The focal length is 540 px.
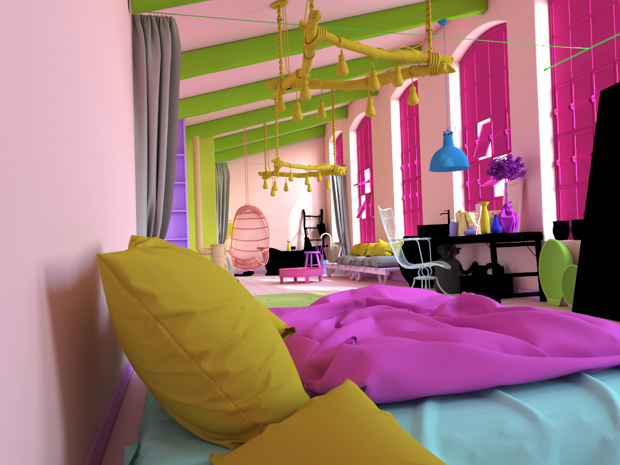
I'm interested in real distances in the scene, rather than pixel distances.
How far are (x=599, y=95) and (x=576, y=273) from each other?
1.91 meters

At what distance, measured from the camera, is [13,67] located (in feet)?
3.49

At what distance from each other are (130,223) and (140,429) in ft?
7.08

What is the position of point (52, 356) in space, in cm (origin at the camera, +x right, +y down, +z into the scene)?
(-63, 29, 131)

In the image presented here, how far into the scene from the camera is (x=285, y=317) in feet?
8.48

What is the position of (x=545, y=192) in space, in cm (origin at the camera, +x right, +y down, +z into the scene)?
(277, -54, 632)

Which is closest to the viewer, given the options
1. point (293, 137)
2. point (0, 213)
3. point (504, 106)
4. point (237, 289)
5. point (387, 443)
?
point (0, 213)

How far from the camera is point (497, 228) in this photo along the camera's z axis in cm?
620

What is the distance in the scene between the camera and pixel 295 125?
504 inches

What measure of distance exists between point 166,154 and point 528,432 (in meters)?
3.79

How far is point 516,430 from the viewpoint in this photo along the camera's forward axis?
5.12ft

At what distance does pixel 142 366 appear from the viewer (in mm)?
1434

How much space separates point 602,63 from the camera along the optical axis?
5.63 meters

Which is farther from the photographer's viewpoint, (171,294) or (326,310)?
(326,310)

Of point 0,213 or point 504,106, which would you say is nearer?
point 0,213

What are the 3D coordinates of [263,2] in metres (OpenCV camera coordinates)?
(-0.48, -2.43, 5.52)

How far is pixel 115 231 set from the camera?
9.21 feet

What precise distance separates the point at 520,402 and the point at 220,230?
11.3 metres

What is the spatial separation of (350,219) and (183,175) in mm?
5112

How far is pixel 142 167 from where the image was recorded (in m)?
4.41

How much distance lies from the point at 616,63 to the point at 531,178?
1532 mm

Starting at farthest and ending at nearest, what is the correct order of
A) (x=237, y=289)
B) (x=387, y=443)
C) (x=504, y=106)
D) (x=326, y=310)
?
1. (x=504, y=106)
2. (x=326, y=310)
3. (x=237, y=289)
4. (x=387, y=443)

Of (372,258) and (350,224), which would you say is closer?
(372,258)
